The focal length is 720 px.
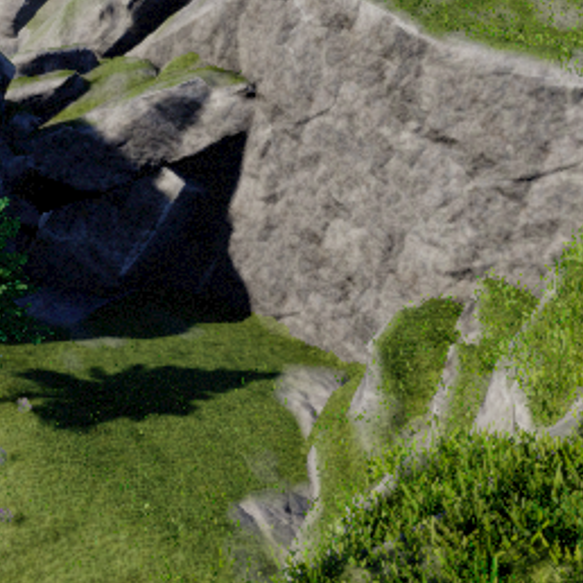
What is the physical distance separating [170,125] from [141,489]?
1870cm

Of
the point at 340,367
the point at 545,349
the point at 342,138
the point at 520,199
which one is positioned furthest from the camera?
the point at 340,367

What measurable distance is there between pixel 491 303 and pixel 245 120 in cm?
1601

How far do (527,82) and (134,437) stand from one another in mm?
19324

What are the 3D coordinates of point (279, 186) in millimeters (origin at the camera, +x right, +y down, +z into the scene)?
(-820, -5464, 36873)

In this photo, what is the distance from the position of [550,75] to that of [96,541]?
71.4 ft

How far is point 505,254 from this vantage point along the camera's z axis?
2946 centimetres

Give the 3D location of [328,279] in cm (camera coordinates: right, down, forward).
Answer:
(149, -80, 3585)

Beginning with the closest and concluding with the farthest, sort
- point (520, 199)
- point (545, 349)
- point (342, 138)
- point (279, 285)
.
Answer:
point (545, 349) → point (520, 199) → point (342, 138) → point (279, 285)

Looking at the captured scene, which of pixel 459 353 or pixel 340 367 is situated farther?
pixel 340 367

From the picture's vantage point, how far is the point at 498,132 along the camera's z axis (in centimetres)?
2831

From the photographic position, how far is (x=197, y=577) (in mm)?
22415

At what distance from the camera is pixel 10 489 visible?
78.9 ft

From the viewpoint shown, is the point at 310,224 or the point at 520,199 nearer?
the point at 520,199

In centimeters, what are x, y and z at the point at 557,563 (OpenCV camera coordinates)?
(345, 361, 1155)

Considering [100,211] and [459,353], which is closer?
[459,353]

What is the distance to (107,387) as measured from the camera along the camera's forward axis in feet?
99.8

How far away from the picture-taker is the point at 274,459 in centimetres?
2834

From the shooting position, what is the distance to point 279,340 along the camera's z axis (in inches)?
1479

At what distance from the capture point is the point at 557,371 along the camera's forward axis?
20.0 metres

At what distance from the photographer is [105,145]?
35.1m

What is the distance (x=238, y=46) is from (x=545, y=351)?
2267 centimetres

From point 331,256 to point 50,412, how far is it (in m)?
15.3
